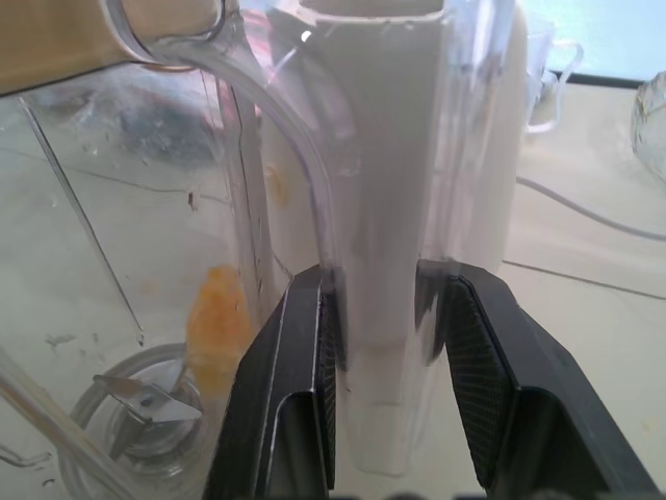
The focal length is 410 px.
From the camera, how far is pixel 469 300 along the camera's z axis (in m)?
0.07

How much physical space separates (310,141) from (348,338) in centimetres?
3.9

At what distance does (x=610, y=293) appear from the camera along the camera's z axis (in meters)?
0.26

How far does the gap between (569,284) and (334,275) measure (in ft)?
0.78

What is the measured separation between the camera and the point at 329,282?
0.258 feet

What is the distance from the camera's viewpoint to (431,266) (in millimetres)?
77

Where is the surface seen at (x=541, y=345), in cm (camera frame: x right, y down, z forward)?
(3.3, 1.6, 6.4)

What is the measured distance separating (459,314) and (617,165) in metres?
0.38

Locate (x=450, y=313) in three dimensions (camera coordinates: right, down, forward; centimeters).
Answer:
(2.4, 1.3, 8.2)

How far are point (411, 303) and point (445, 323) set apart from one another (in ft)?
0.03

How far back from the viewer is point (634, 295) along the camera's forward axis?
0.25m

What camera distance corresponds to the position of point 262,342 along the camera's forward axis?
2.64 inches

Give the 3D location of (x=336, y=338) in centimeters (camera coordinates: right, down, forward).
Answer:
(0.2, 1.8, 8.3)

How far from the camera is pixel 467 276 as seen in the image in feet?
0.26

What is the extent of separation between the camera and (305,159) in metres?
0.07

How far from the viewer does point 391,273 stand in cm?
7.7

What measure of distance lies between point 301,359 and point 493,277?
4.1 centimetres
